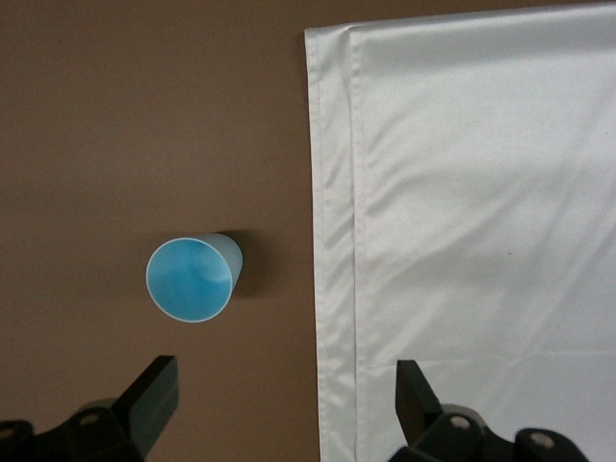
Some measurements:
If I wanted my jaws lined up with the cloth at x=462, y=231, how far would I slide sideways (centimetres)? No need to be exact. 17 right
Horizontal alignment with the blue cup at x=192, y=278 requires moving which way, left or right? left
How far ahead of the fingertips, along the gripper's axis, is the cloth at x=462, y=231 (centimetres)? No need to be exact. 22
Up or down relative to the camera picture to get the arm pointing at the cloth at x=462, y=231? up
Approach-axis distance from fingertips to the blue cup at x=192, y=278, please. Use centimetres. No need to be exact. 23
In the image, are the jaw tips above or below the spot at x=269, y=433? above
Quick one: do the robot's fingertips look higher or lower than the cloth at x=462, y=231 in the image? lower
